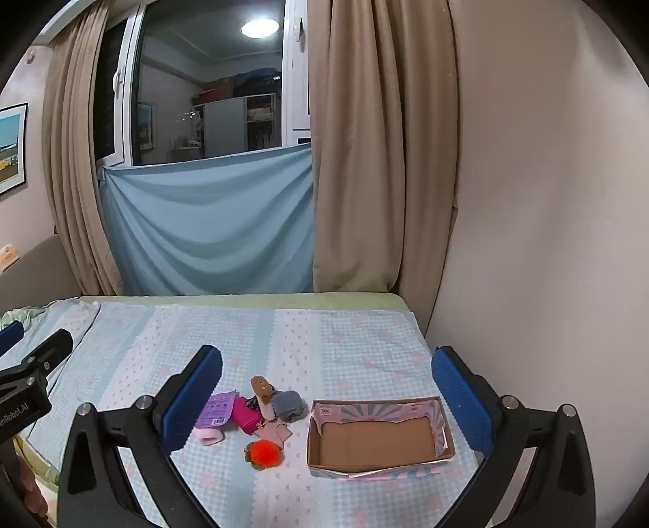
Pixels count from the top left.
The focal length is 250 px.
From the viewpoint of this photo, pixel (x=289, y=193) is 1.077 m away.
From the viewpoint of this photo, pixel (x=431, y=408) is 0.529 m away.
From the viewpoint of this photo, pixel (x=327, y=128) is 0.725 m away.
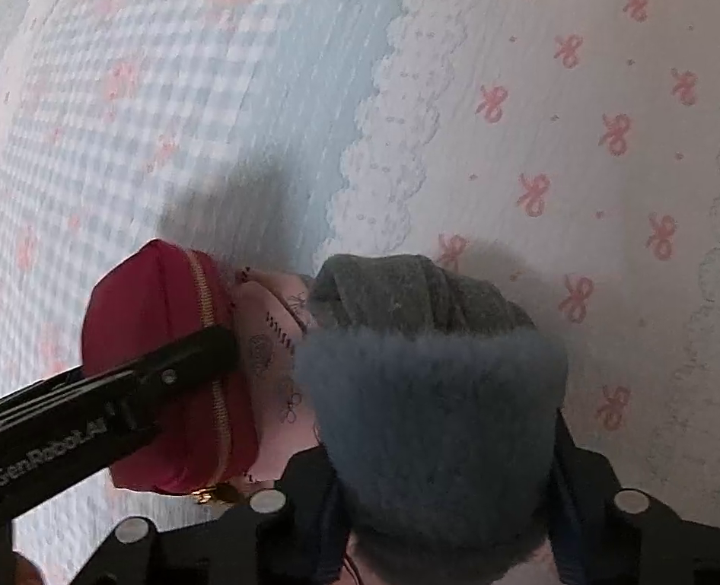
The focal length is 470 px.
From the viewpoint of this photo, pixel (x=611, y=233) is 0.140 m away.
From the viewpoint of this photo, pixel (x=345, y=494) is 0.091 m away.
From the viewpoint of this photo, pixel (x=348, y=418) is 0.088 m away.
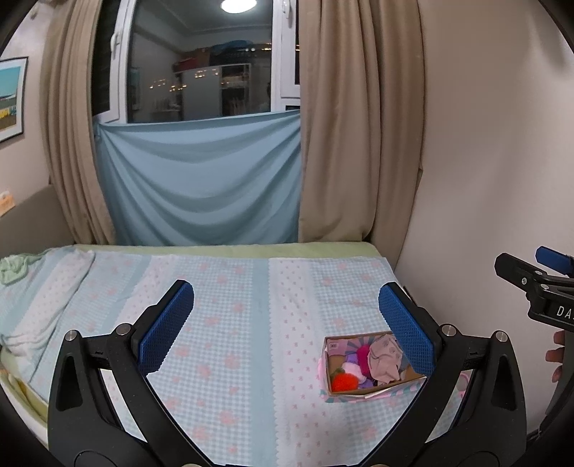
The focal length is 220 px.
From the viewpoint of this photo, pixel (x=240, y=365) is 0.552 m away.
From the viewpoint of this photo, pixel (x=442, y=317) is 0.702 m away.
From the viewpoint of this photo, pixel (x=424, y=73) is 0.641 m away.
